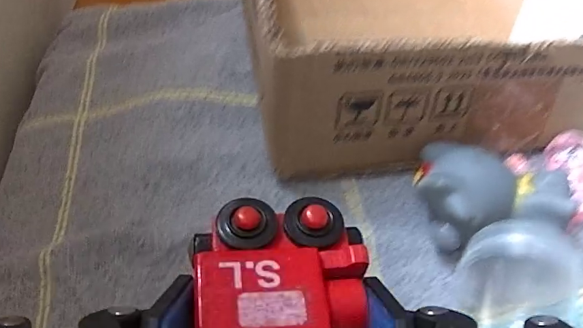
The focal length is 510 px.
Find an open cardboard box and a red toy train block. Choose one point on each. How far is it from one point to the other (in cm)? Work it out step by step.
Open cardboard box: at (422, 91), depth ≈ 22.7 cm
Red toy train block: at (269, 306), depth ≈ 12.7 cm
Difference across the image ≈ 9.8 cm
Depth difference = 22.7 − 12.7 = 10.0 cm
Total distance = √(difference across the image² + depth difference²) = √(9.8² + 10.0²) = 14.0 cm
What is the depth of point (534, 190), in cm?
20.4
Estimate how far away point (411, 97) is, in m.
0.228
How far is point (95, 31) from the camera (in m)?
0.358
